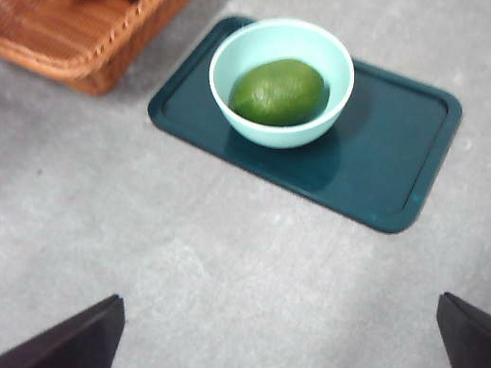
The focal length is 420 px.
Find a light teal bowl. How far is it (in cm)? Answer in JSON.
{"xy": [334, 59], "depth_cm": 37.3}
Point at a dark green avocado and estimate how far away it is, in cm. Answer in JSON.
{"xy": [278, 92], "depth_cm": 35.1}
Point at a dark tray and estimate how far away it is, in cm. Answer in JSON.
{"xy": [396, 160], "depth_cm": 38.2}
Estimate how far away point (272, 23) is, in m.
0.377
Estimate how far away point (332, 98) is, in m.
0.373
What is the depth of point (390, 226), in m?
0.350
